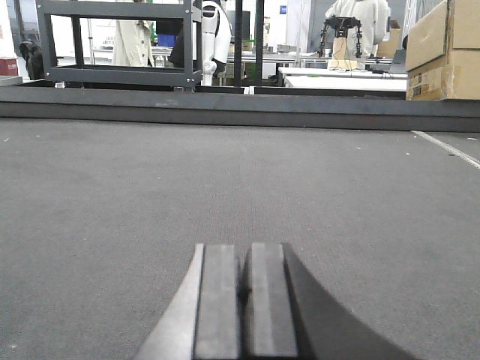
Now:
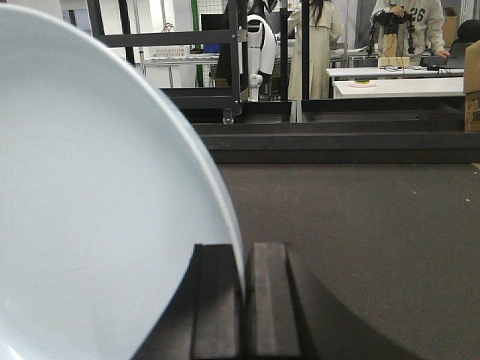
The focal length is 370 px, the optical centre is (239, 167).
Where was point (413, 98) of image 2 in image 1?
[359, 89]
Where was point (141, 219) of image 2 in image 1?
out of view
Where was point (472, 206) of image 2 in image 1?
[412, 158]
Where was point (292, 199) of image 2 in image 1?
[240, 149]
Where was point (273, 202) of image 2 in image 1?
[220, 151]
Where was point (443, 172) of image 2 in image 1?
[386, 135]
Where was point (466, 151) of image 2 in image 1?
[407, 118]
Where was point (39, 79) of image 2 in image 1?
out of view
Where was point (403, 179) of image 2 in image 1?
[349, 139]
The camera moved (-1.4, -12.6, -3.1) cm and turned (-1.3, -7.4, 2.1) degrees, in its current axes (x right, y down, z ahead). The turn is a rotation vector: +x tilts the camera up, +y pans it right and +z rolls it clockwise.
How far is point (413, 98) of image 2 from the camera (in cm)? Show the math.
Same point in image 1: (359, 89)
Lens distortion: small
With the camera's turn undone = (359, 89) rotated by (1.3, 7.4, -2.1) degrees = (412, 70)
Shift in y = 70 - 98 = -28 px
Pixels from centre = 70 - 167 = -97 px
Depth = (focal length * move down - pixels from centre * move ahead) / shift = (370 * (-12.6) - (-97) * (-3.1)) / (-28) = (-4662 - 300.7) / (-28) = -4962.7 / (-28) = 177.2 cm
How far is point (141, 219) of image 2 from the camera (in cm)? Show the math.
Same point in image 1: out of view, so can't triangulate
Estimated depth ≈ 14.2 cm
